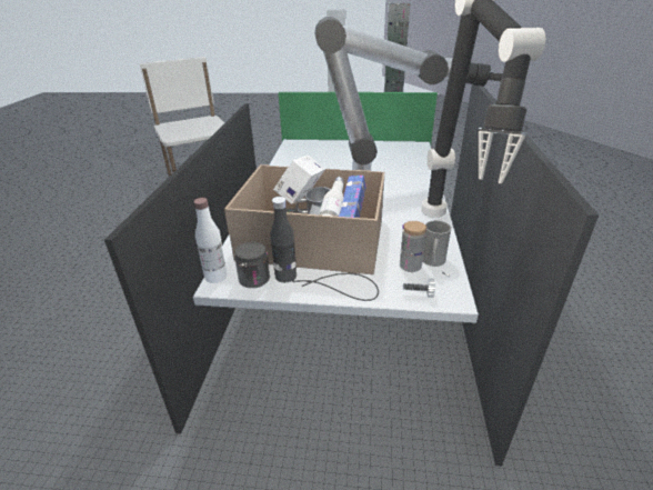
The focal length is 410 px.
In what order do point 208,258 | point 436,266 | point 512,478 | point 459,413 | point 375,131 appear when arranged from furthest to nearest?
point 375,131
point 459,413
point 512,478
point 436,266
point 208,258

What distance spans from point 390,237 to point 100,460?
116.7 cm

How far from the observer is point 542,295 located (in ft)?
3.264

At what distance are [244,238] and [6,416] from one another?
116.2cm

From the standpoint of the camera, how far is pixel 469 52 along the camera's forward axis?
3.425ft

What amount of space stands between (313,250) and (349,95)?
54.5 cm

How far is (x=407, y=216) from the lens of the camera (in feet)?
4.502

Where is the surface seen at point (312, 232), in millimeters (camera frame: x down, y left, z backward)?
(-32, 37, -1072)

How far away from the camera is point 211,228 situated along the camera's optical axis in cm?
101.9

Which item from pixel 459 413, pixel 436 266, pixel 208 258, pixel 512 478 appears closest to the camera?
pixel 208 258

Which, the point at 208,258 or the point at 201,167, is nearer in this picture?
the point at 208,258

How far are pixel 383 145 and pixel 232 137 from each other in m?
0.694

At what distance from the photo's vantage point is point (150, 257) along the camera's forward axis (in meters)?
1.143

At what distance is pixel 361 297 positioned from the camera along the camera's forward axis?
3.404 feet

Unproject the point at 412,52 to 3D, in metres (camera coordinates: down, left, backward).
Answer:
(-0.607, -0.272, -1.296)

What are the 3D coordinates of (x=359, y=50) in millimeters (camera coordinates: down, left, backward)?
(-595, -100, -1252)

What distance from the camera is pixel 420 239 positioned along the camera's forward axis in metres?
1.053

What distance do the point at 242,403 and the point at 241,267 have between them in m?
0.697

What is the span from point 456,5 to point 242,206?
0.759 m

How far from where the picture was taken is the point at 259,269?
1.041 meters

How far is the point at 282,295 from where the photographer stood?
3.446 ft

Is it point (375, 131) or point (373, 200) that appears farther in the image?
point (375, 131)
